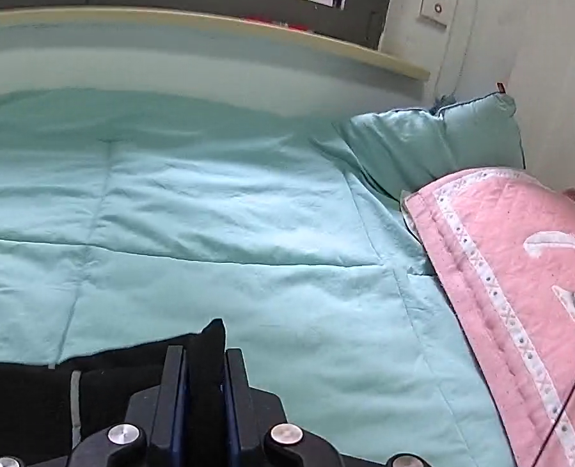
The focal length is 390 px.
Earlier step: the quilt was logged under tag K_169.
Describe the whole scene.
A pale green quilted cover is spread over what looks like a bed, with a matching pillow and a pink, white-trimmed quilted item on the right. Black fabric and dark gripper parts with round metal fasteners are at the bottom. A pale ledge runs along the wall at the top.

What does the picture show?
A gripper is held over a bed with a pale green quilted cover, with a pink quilted item and a green pillow at the right.

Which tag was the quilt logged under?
K_169

What distance separates point (305,18) from the camera, in millimeters? A rough figure will do.
Measured from the camera, point (305,18) is 699mm away.

What depth would a depth sensor at the camera report for the mint green quilt located at (94,215), in millimeters? A rough figure will do.
By my estimate, the mint green quilt located at (94,215) is 438mm from the camera.

Could you work out the distance between the mint green quilt located at (94,215) and the green pillow located at (433,139), in millimeters? A rough figure will do.
Measured point to point, the mint green quilt located at (94,215) and the green pillow located at (433,139) are 489mm apart.

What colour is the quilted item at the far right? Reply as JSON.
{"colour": "pink"}

